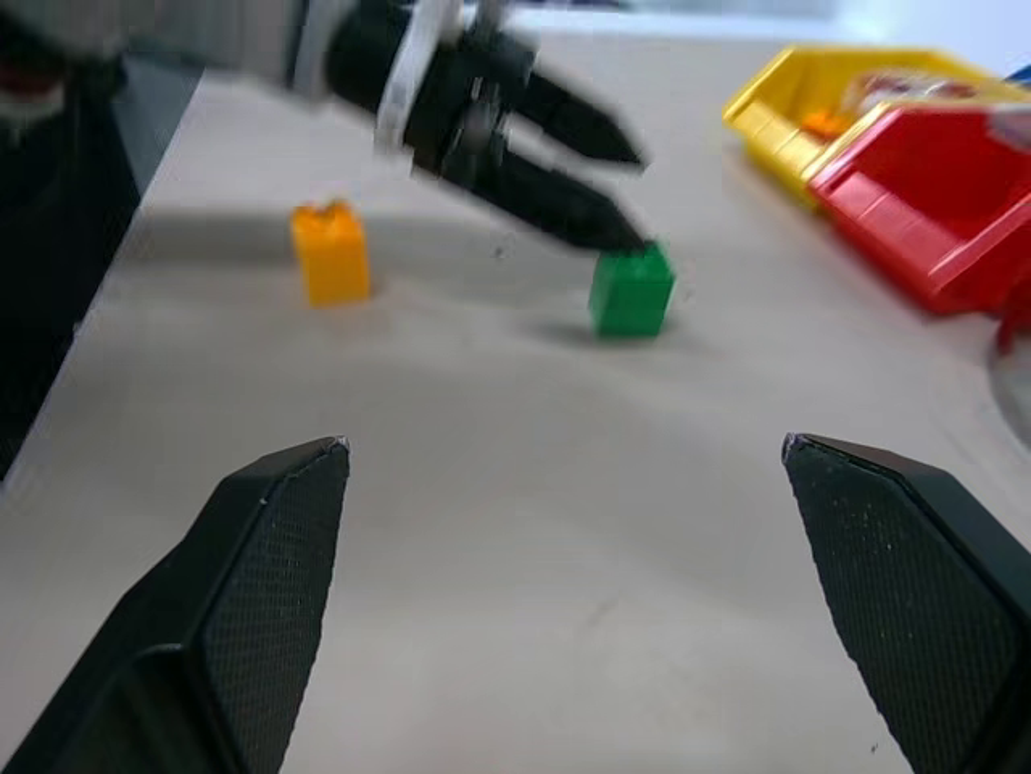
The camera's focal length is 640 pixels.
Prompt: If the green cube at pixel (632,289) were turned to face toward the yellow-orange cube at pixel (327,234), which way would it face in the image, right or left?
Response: Left.

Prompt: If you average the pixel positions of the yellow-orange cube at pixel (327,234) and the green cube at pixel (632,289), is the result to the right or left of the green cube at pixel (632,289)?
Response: Left.

